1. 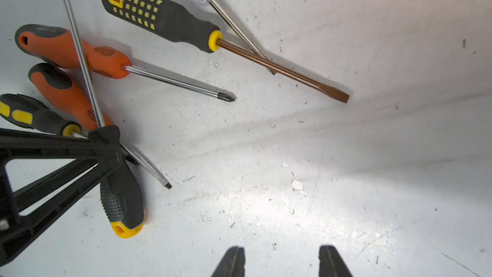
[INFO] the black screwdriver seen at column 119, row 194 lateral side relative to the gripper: Left.
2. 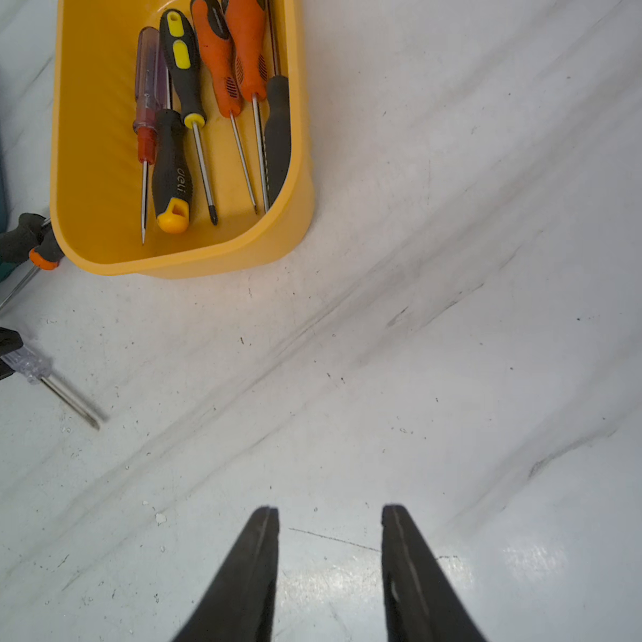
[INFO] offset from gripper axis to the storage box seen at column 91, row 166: 165 mm left, 66 mm up.
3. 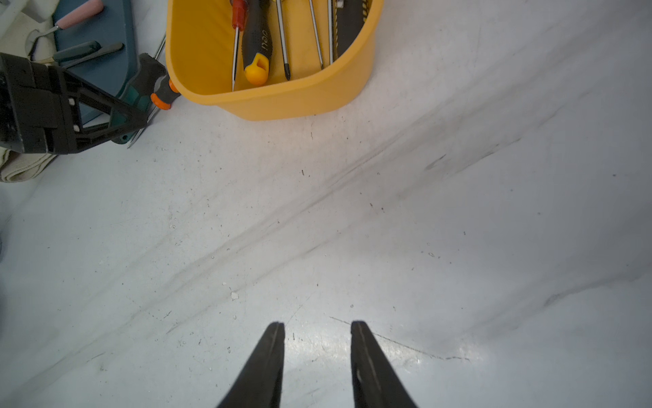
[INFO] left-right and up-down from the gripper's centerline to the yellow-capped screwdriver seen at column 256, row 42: 54 mm left, 116 mm up.
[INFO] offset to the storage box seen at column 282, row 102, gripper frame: 26 mm left, 76 mm up, 114 mm forward.
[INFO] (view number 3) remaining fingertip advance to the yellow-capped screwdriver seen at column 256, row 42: 172 mm.
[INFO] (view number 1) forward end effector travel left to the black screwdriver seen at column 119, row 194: 85 mm.
